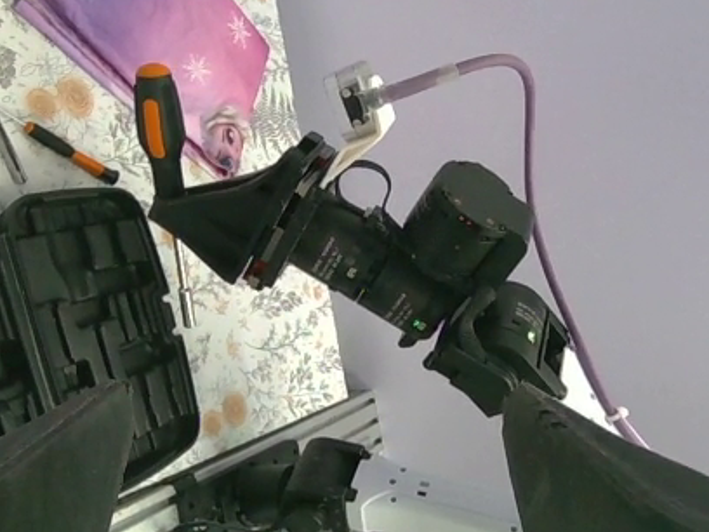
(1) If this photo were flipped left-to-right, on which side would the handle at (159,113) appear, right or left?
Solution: Right.
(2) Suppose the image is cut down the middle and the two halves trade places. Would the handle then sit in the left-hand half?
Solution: No.
